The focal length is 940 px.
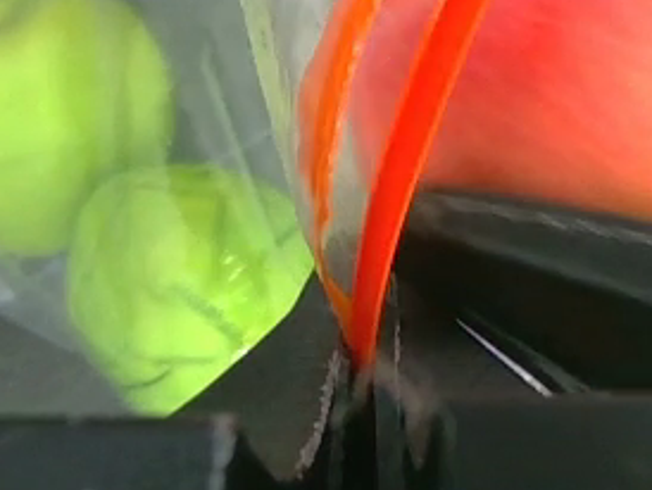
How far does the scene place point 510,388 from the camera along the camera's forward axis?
0.088 meters

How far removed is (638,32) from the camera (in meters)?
0.096

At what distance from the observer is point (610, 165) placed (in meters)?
0.097

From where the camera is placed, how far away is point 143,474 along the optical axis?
0.035 metres

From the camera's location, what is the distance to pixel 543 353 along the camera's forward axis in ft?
0.343

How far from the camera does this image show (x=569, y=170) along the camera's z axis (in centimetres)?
9.8

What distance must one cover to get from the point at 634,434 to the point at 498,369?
0.196 ft

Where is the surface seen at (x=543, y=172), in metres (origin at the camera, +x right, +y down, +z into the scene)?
(0.024, -0.008, 0.100)

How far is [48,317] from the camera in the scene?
0.329 meters

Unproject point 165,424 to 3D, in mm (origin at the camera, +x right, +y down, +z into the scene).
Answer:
(-6, 7, 36)

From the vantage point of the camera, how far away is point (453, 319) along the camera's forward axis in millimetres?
110

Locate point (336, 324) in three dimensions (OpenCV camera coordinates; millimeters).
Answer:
(1, 9, 109)

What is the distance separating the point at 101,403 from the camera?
34.2 centimetres
